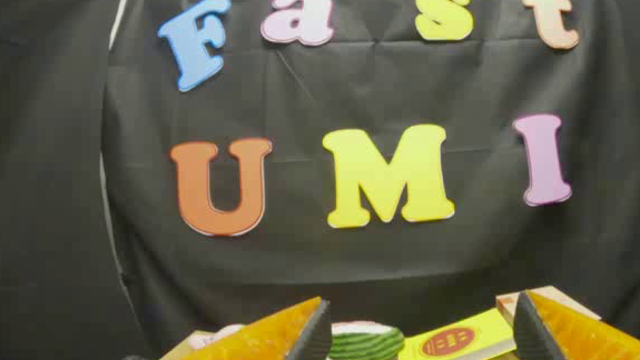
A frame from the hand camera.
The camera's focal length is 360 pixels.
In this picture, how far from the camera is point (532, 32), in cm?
93.6 cm.
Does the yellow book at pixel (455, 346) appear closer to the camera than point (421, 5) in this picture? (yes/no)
Yes.
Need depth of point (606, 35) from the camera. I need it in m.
0.862 m.
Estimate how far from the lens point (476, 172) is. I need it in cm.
95.9 cm.
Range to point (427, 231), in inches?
38.1 in.
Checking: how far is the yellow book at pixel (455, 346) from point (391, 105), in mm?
772 mm.
